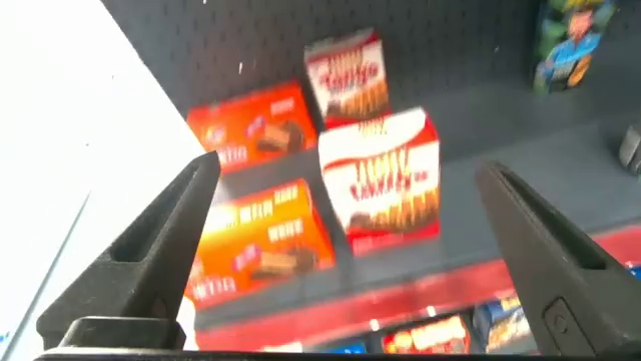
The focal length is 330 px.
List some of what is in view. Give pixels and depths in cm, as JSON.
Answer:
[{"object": "orange boxes", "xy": [262, 236], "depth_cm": 31.4}, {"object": "red-and-white wafer boxes", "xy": [380, 186], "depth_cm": 29.9}]

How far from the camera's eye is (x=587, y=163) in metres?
0.376

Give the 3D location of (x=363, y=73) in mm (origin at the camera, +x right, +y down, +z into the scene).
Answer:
(54, -144, 427)

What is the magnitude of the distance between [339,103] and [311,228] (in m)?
0.208

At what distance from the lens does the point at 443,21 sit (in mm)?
451

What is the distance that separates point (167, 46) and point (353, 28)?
0.245 meters

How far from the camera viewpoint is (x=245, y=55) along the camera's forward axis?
1.456 feet

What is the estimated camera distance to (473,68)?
1.658ft

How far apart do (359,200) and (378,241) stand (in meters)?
0.071

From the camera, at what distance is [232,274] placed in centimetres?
34.2

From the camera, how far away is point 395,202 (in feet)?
1.032

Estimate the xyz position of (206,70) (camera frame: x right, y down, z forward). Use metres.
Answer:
(-0.158, -0.156, 0.450)

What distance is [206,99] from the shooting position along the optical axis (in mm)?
478

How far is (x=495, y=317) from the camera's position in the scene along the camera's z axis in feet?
1.700

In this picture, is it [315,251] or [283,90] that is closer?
[315,251]

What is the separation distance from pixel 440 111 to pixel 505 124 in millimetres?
93

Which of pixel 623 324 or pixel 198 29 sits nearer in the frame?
pixel 623 324

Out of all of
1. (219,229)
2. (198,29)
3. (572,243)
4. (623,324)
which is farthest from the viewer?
(198,29)
